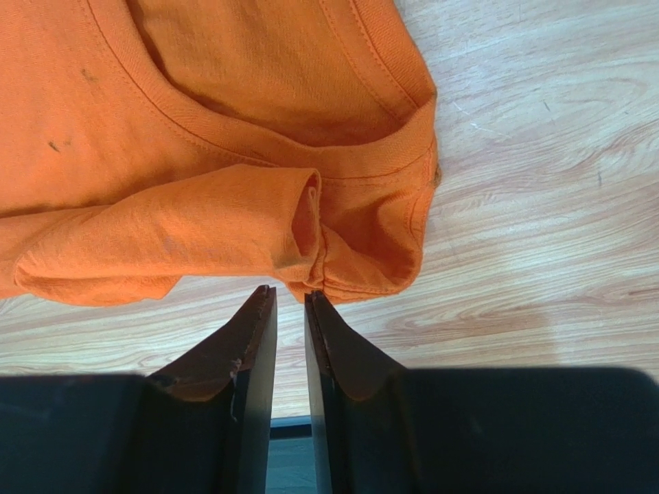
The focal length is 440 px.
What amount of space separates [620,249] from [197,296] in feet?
0.704

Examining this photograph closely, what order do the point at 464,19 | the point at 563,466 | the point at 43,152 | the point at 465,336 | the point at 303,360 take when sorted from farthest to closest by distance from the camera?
the point at 303,360 → the point at 465,336 → the point at 43,152 → the point at 464,19 → the point at 563,466

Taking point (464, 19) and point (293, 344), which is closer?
point (464, 19)

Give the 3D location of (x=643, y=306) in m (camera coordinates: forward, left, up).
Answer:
(0.228, -0.152, -0.029)

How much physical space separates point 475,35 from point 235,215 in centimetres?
10.8

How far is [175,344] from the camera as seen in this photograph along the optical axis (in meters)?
0.282

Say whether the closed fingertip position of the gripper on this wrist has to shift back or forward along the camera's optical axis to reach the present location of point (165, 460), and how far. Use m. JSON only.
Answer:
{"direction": "back", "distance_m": 0.106}

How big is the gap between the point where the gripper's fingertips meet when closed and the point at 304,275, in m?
0.021

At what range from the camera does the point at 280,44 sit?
16.6 centimetres

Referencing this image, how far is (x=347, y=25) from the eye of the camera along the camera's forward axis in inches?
6.26

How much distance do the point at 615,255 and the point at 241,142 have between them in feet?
0.577

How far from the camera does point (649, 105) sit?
17.3 centimetres

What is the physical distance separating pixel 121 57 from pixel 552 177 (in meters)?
0.184

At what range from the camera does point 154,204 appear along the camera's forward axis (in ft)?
0.560

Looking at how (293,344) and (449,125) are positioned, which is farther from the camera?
(293,344)

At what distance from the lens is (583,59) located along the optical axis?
16.5cm

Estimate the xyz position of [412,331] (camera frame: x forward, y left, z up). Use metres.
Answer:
(0.253, -0.046, -0.047)

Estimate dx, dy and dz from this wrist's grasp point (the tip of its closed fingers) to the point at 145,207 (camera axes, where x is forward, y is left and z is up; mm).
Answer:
(23, 59, 33)

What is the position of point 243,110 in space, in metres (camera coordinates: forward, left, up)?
(0.182, 0.036, 0.057)

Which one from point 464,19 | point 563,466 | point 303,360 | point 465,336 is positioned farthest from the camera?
point 303,360

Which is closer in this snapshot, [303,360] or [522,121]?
[522,121]

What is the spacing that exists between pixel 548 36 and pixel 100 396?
0.595 ft

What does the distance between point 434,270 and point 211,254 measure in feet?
0.373

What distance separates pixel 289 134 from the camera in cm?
18.7

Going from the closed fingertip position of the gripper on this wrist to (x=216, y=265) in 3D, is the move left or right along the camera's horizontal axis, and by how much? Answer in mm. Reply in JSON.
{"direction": "left", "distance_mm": 31}

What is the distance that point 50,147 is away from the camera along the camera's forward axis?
0.660 feet

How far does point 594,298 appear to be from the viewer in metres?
0.228
